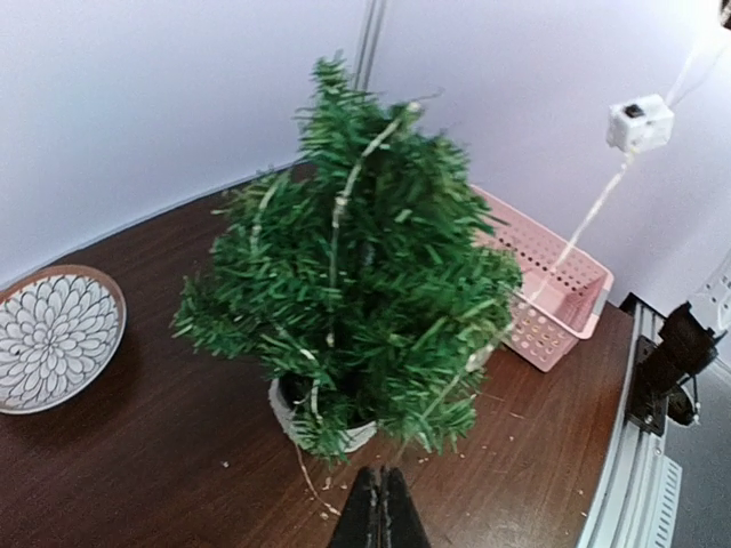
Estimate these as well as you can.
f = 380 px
The distance between the lens and the surface at (271, 118) is 66.2 cm.
Of the two, the surface at (499, 107) and the surface at (326, 367), the one nearest the camera is the surface at (326, 367).
The camera is separated from the surface at (554, 97) by 57.7 cm.
